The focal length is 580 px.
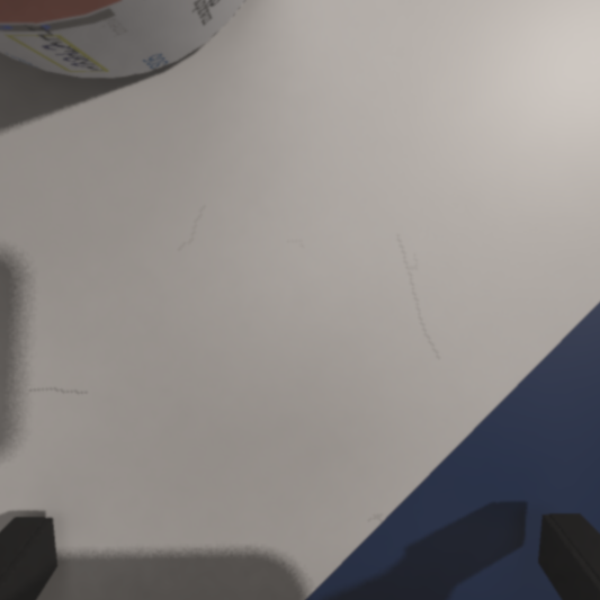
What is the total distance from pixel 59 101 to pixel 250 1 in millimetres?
40

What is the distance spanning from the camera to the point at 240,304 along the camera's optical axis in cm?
11.6

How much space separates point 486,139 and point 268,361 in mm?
61

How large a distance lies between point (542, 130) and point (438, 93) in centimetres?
2.2

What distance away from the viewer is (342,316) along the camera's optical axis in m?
0.117

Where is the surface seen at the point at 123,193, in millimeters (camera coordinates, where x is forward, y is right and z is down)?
(111, -34, -20)

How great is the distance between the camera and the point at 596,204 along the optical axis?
0.377ft

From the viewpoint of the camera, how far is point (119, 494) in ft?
0.400

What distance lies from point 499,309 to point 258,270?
5.0cm

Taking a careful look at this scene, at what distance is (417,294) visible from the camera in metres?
0.117

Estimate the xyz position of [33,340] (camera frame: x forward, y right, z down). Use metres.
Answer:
(0.115, -0.053, 0.008)

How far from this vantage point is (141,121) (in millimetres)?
108

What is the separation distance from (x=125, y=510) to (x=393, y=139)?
0.310ft

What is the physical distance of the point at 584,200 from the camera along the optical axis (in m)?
0.115

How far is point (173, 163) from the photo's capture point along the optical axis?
0.110 m

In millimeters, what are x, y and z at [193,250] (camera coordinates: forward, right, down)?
(113, -21, -10)

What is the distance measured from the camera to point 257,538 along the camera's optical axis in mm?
125

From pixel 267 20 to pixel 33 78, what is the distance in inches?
1.73
